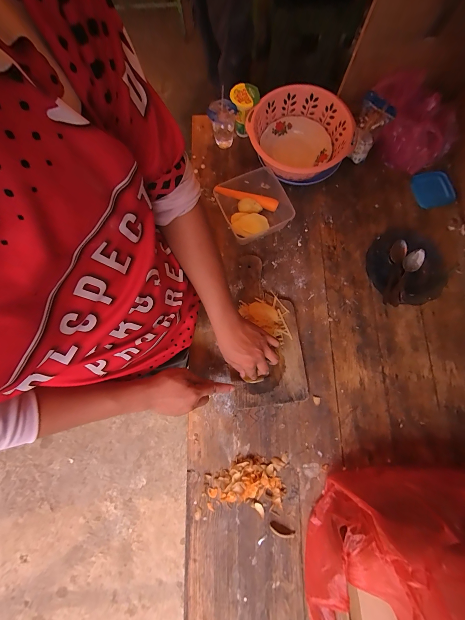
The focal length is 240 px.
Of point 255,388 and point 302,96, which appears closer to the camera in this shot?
point 255,388

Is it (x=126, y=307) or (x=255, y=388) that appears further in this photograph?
(x=255, y=388)

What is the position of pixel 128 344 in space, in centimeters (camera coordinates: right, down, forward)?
(-14.5, 4.9, 33.8)

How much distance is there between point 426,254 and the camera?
58.9 cm

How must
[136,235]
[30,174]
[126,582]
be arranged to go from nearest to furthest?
[30,174]
[136,235]
[126,582]

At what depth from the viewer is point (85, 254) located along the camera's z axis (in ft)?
0.772

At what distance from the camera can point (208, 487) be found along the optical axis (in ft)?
1.642

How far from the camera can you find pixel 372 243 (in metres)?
0.584

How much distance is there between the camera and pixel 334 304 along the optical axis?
1.889ft

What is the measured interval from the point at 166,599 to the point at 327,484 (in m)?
1.195

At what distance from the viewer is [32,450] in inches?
46.84

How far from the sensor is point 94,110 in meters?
0.190

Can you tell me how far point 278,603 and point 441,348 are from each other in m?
0.615

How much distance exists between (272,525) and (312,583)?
3.93 inches

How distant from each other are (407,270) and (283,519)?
613 mm

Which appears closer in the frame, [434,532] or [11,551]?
[434,532]

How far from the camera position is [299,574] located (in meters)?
0.467

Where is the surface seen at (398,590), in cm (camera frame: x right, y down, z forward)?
(24.9, 42.2, 36.4)

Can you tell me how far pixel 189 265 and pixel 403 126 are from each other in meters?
0.591

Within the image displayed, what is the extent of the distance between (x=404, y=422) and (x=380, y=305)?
10.11 inches

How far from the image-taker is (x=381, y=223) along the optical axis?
1.969ft

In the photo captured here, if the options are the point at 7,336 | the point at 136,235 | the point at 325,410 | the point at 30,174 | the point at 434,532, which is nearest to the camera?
the point at 30,174

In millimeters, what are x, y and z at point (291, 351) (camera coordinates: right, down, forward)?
(132, 93, 545)
